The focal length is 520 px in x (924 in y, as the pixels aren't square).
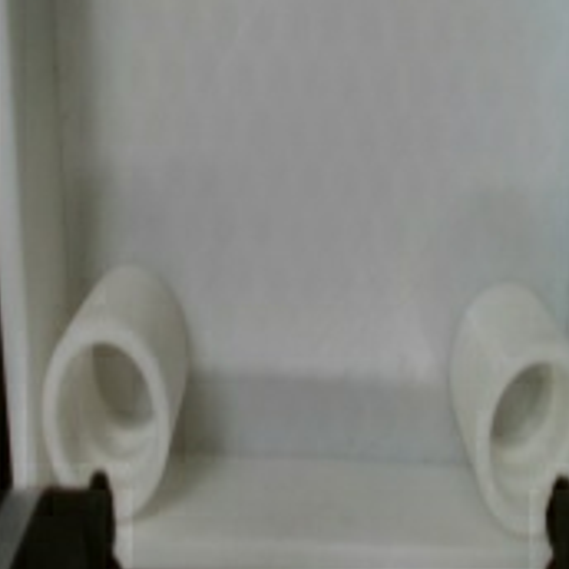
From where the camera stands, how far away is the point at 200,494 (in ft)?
0.513

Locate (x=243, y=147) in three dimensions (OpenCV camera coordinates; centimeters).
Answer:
(-1.2, -2.3, 15.2)

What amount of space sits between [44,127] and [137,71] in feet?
0.084

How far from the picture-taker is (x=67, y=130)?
0.151 metres

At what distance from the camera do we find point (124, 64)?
148 millimetres

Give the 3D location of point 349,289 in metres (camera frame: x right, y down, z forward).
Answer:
(0.020, 0.001, 0.160)

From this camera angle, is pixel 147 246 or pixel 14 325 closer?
pixel 14 325

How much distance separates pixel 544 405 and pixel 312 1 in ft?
0.312

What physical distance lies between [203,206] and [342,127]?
0.142 ft

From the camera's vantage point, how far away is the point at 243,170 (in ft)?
0.504

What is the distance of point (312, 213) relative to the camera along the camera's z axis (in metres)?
0.156

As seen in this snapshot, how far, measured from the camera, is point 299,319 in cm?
16.2

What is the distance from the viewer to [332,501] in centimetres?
15.7

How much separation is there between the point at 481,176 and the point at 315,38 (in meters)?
0.054

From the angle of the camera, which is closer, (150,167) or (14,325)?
(14,325)

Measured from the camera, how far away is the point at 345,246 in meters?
0.158

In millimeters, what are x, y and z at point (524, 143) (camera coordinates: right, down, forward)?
(71, -23, 152)

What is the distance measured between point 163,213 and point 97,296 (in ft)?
0.078

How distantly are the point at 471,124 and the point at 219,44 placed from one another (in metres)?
0.074

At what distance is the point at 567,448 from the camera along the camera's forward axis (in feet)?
0.474
